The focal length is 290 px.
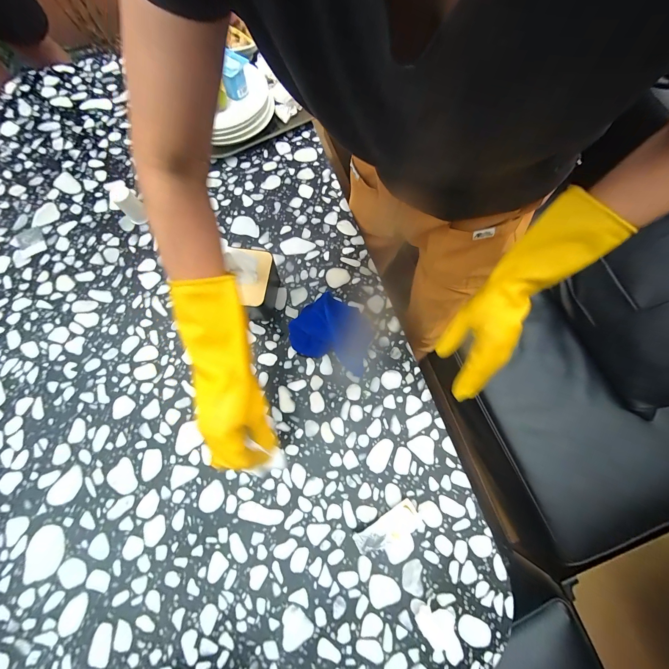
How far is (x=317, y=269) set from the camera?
60.3 cm

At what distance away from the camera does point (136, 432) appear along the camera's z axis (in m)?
0.505

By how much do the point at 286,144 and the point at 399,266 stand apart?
453mm

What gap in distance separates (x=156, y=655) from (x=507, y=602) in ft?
1.714

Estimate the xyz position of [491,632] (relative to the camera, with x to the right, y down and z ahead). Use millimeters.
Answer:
(232, 441, 426)

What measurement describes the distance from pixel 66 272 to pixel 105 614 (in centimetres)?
60.6

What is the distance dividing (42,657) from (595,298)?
1250 millimetres

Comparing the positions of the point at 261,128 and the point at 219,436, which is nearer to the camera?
the point at 219,436

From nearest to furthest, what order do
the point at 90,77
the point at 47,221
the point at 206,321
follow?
the point at 206,321, the point at 47,221, the point at 90,77

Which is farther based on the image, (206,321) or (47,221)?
(47,221)

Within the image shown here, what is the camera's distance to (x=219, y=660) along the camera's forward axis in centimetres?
41.6

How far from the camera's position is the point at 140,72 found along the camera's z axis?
0.228 meters

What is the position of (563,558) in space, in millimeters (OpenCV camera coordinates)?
(520, 509, 655)

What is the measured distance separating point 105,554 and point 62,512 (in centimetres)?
9.9

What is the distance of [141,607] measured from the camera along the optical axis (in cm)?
43.4

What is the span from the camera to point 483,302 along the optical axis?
0.368 m

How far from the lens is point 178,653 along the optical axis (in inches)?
16.43

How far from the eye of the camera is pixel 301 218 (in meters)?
0.635

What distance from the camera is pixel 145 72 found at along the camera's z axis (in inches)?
9.01

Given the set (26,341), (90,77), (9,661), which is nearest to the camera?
(9,661)

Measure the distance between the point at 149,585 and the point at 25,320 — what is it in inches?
21.05

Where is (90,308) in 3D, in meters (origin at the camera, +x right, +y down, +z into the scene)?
(-0.482, -0.051, 0.570)
